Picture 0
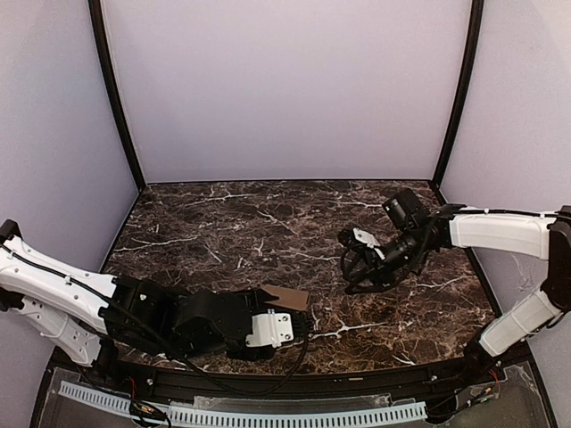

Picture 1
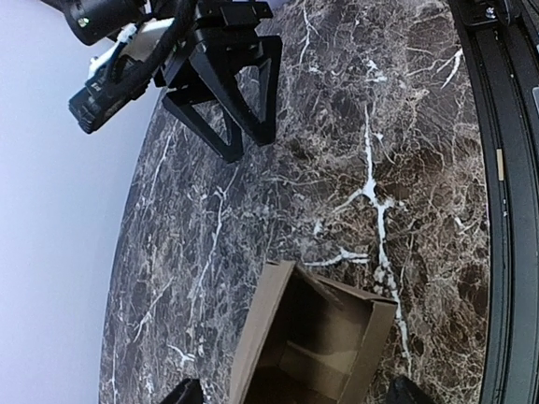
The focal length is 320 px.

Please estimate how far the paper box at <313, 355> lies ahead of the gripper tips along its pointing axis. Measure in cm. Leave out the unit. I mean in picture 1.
15.2

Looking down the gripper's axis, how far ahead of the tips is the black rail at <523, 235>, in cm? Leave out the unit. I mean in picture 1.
12.2

